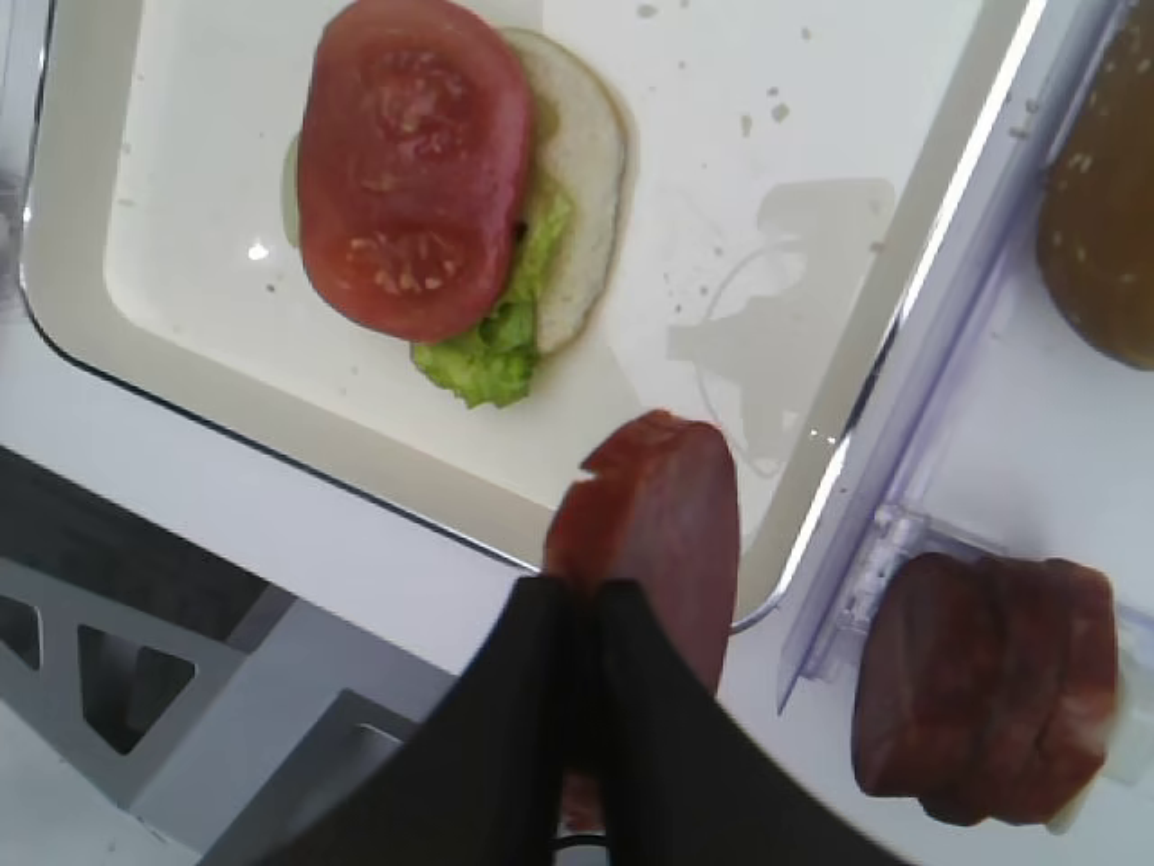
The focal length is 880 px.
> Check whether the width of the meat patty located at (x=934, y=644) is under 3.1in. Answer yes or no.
yes
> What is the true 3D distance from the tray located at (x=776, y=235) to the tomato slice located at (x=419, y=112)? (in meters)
0.10m
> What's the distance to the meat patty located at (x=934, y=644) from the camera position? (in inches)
8in
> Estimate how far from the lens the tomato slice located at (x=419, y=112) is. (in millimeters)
221mm
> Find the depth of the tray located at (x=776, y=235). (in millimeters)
234mm
